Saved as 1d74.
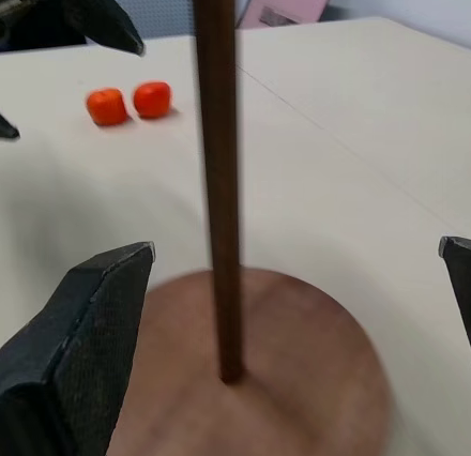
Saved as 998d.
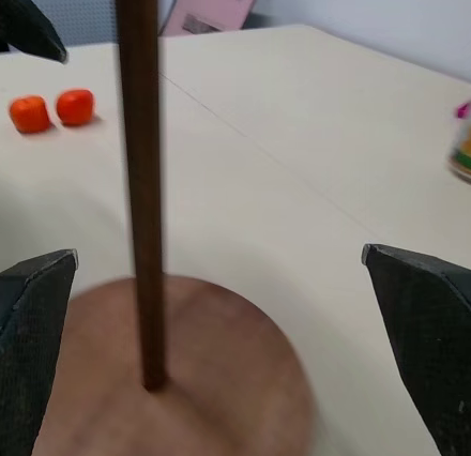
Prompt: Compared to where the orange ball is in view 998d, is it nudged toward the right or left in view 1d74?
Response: Right

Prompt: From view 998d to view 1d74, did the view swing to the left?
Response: Yes

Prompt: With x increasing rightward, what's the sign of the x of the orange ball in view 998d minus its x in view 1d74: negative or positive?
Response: Negative

